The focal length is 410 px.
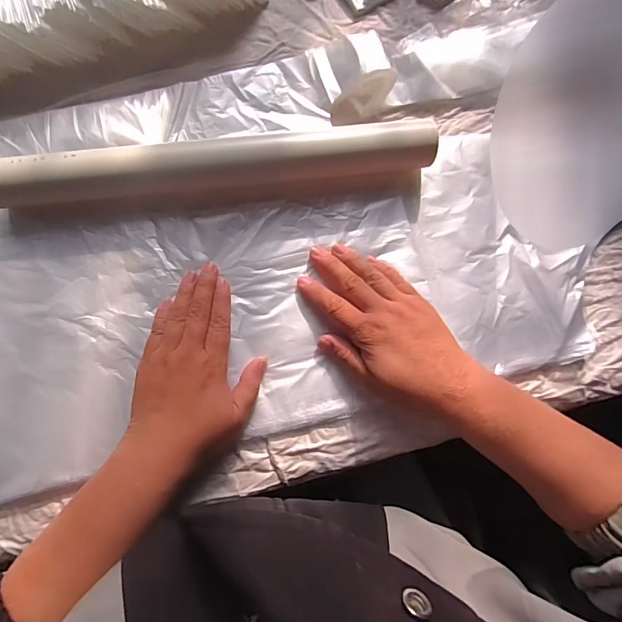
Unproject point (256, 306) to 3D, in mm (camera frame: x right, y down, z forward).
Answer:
(-47, -5, 347)

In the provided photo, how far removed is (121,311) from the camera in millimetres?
327

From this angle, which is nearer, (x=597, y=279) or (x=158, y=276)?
(x=158, y=276)

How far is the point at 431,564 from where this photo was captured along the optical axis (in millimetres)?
262

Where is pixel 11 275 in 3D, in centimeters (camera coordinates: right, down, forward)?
(-25.0, -3.0, 31.7)

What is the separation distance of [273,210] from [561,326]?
25.8 centimetres

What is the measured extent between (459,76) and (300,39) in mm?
150

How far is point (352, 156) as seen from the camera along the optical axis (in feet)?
1.135

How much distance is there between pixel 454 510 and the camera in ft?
1.738

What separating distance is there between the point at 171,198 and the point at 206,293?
0.283ft

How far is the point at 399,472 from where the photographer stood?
1.616 feet

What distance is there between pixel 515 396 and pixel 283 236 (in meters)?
0.211

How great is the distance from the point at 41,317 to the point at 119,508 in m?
0.165

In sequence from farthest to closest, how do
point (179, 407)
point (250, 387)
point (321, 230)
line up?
point (321, 230)
point (250, 387)
point (179, 407)

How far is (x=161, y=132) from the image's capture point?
1.132 ft

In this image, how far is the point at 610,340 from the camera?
38.2 cm

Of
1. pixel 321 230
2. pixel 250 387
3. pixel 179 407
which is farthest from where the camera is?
pixel 321 230

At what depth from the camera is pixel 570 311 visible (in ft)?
1.221

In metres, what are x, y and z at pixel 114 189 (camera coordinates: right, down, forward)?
(-0.163, -0.101, 0.320)

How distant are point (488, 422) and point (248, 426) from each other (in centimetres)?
17.2

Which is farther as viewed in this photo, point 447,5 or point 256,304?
point 447,5

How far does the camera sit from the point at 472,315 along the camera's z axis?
0.365 m

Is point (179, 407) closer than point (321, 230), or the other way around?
point (179, 407)
